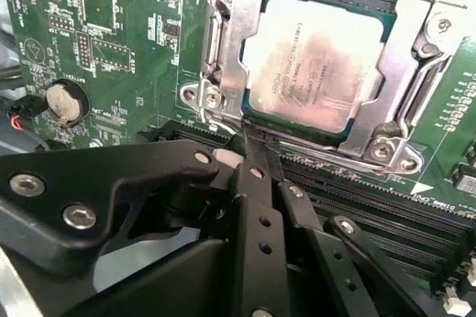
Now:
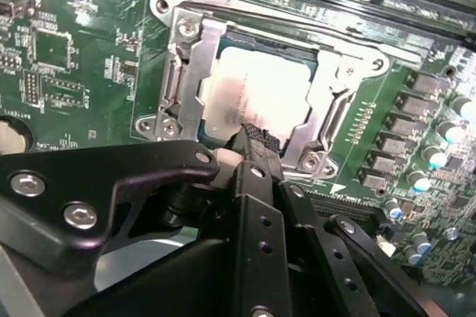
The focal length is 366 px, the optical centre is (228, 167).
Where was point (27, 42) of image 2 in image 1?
[76, 2]
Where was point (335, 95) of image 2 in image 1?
[420, 61]
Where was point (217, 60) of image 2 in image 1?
[262, 13]
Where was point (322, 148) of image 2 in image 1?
[400, 134]
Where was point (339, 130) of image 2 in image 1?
[426, 110]
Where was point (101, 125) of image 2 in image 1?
[147, 92]
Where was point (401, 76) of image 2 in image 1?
out of view
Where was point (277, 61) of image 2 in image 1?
[338, 14]
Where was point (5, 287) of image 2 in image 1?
on the gripper
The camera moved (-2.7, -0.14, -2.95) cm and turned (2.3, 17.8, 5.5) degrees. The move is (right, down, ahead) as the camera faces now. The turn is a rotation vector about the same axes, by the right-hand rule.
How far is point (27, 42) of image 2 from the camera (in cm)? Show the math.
In image 1: (76, 2)
Lens distortion: small
Corrected for the turn = (76, 2) rotated by (-2.3, -17.8, -5.5) degrees = (-97, 10)
Parallax in x = -97 − 27 = -124 px
Pixels from centre = -97 − 228 = -325 px
Depth = (focal length × move right − pixels from centre × move ahead) ÷ parallax = (366 × (-2.7) − (-325) × (-2.95)) ÷ (-124) = (-988.2 − 958.75) ÷ (-124) = -1946.95 ÷ (-124) = 15.7 cm
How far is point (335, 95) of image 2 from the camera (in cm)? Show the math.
In image 1: (420, 61)
Lens distortion: small
Corrected for the turn = (420, 61) rotated by (-2.3, -17.8, -5.5) degrees = (282, 75)
Parallax in x = 282 − 335 = -53 px
Pixels from centre = 282 − 228 = 54 px
Depth = (focal length × move right − pixels from centre × move ahead) ÷ parallax = (366 × (-2.7) − 54 × (-2.95)) ÷ (-53) = (-988.2 − (-159.3)) ÷ (-53) = -828.9 ÷ (-53) = 15.6 cm
